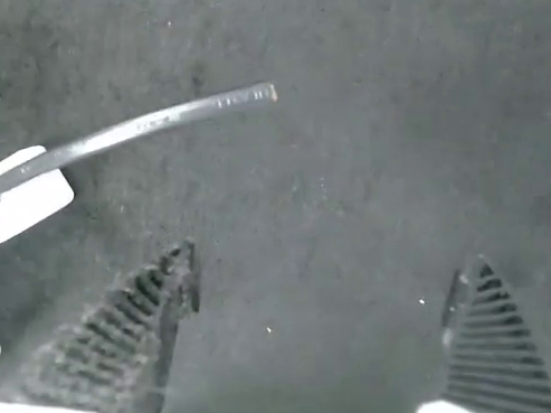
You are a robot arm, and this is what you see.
Query: what is distance between the spot at pixel (63, 234) and the black cloth seen at (389, 62)
In centimetres, please. Digits only.
Result: 17.7
Query: How far is the black cloth seen at (389, 62) from where the picture was taken in centimetres? Digits only.
Result: 24.1
Query: Give me the depth of the spot at pixel (84, 67). In centimetres, please. Digits only.
Result: 23.0
Query: Assess if the spot at pixel (63, 234) is at a larger distance from the camera than the spot at pixel (112, 385). Answer yes or no.
Result: Yes
Query: What is the depth value of the spot at pixel (130, 235) in centimetres? Digits only.
Result: 24.3
Query: How far away does the spot at pixel (102, 212) sit from the point where this was shot in centimetres? Digits only.
Result: 24.1
Query: Could you work out the distance between the spot at pixel (130, 235) and the spot at pixel (84, 67) in centimetres? Digits only.
Result: 8.2
Query: Estimate how far from the lens the spot at pixel (239, 162) is. In centimetres, please. Digits only.
Result: 24.2
